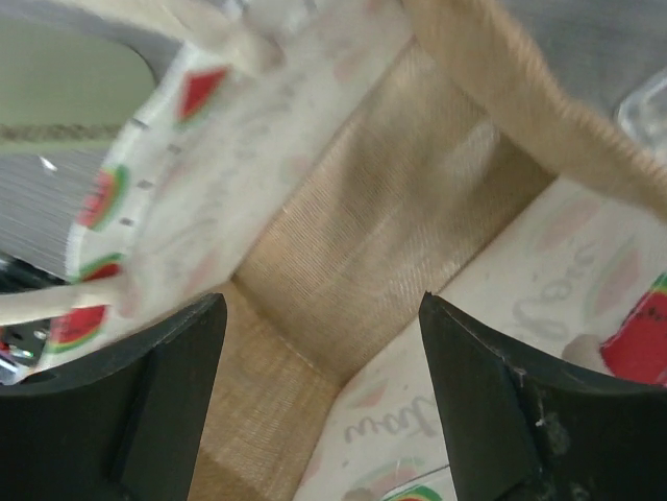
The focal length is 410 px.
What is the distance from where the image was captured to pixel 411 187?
24.6cm

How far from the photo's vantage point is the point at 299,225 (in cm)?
27.6

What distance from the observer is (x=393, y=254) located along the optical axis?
10.28 inches

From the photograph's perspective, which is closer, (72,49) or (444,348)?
(444,348)

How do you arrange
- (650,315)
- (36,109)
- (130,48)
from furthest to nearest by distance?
(130,48)
(36,109)
(650,315)

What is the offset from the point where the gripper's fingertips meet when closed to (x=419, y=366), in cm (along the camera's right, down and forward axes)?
(5.0, 4.0, 6.3)

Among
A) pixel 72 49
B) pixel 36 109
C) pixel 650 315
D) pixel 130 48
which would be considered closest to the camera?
pixel 650 315

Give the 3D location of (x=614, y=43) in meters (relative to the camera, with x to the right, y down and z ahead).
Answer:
(0.141, -0.104, 0.199)

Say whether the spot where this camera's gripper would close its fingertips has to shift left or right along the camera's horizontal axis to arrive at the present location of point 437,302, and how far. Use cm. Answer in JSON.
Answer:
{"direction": "right", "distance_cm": 3.8}

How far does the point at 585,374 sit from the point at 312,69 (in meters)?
0.17

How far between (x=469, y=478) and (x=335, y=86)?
7.47 inches

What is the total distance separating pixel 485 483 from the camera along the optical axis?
9.1 cm

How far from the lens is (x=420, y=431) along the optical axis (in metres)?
0.17

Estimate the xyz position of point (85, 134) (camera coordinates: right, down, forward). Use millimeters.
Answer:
(-143, -72, 240)

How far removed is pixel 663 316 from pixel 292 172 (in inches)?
7.66

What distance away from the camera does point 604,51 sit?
7.92 inches

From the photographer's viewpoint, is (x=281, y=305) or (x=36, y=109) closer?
(x=36, y=109)

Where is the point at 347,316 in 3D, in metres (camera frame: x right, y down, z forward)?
(0.014, 0.042, 0.283)

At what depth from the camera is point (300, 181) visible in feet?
0.87

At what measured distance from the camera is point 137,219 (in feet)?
0.52

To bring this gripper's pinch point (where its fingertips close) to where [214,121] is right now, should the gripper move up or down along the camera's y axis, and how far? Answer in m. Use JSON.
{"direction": "up", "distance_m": 0.068}

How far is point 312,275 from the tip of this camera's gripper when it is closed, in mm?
134

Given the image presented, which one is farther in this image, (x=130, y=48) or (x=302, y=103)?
(x=130, y=48)

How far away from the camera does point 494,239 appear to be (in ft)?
0.78

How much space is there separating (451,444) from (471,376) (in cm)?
2.8

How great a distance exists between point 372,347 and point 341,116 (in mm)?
153

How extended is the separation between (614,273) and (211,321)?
136mm
